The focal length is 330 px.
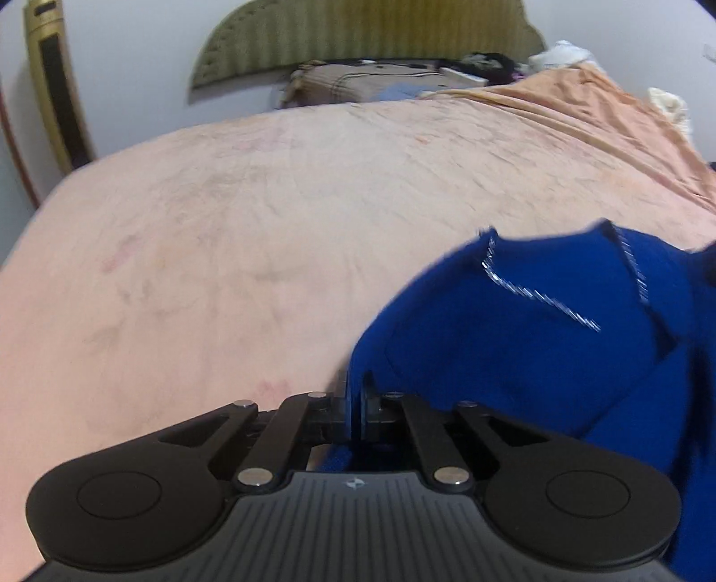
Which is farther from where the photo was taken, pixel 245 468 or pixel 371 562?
pixel 245 468

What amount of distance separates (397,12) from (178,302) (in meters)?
1.445

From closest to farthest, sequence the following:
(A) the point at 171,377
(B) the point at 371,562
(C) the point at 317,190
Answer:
(B) the point at 371,562 → (A) the point at 171,377 → (C) the point at 317,190

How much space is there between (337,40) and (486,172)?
109.6cm

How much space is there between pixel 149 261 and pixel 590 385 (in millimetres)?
310

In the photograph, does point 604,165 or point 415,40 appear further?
point 415,40

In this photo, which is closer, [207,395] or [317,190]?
[207,395]

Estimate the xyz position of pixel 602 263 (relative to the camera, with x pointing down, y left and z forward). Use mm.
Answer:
(-27, -205, 221)

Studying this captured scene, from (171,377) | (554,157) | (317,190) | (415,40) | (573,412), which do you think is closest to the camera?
(573,412)

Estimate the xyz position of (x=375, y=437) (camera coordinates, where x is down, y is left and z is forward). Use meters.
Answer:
(0.044, -0.006, 0.096)

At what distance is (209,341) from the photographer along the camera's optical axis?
6.86 inches

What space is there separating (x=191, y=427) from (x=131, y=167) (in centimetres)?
43.0

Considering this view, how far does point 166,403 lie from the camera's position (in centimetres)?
14.7

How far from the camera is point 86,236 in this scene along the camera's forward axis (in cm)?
24.8

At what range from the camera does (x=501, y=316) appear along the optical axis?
0.183m

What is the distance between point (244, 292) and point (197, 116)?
1.126 m

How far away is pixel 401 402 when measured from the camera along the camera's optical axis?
0.318 ft

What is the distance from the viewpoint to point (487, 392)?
0.148 metres

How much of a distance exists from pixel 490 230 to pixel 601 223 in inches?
5.99

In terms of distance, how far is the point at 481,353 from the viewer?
16.5cm

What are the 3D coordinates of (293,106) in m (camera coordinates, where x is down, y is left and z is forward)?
(-0.660, 0.214, 1.021)

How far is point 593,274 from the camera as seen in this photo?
0.694 feet

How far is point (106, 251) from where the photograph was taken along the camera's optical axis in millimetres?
231
